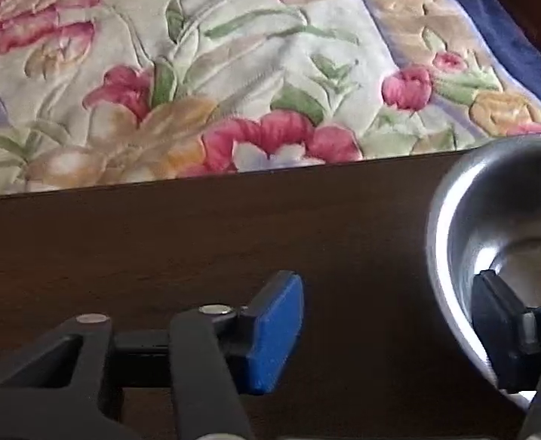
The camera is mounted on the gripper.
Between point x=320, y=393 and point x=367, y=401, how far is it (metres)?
roughly 0.017 meters
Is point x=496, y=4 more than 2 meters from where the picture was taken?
no
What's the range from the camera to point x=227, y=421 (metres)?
roughly 0.072 meters
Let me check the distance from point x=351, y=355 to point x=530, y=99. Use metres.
roughly 0.643 meters
